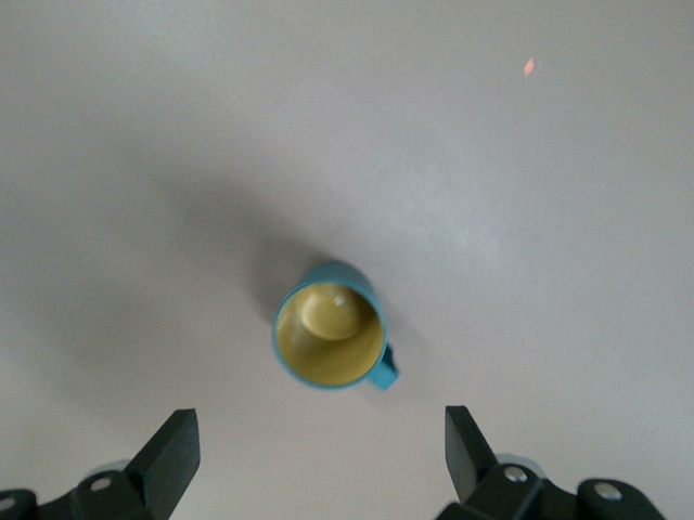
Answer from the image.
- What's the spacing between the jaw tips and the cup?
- 20.1cm
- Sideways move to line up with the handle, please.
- 3.7cm to the right
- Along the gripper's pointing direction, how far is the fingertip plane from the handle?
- 13.5cm
